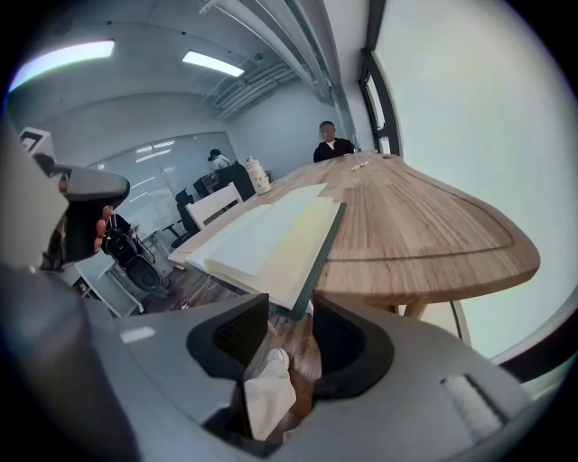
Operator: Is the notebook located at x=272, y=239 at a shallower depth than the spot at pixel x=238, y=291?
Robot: No
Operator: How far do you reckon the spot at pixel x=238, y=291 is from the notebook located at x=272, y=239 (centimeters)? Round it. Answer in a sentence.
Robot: Measured in 3D, the distance from the spot at pixel x=238, y=291 to the notebook located at x=272, y=239 is 7 centimeters.
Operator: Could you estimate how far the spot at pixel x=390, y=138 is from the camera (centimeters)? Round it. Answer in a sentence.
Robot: The spot at pixel x=390, y=138 has a depth from the camera of 101 centimeters.
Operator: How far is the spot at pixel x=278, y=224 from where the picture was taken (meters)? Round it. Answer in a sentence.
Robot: Relative to the camera, the spot at pixel x=278, y=224 sits at a depth of 0.20 meters.
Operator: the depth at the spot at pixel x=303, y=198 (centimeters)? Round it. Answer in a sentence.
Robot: The spot at pixel x=303, y=198 appears at a camera distance of 23 centimeters.
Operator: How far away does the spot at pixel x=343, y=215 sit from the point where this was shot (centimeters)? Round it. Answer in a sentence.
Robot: The distance between the lens and the spot at pixel x=343, y=215 is 21 centimeters.
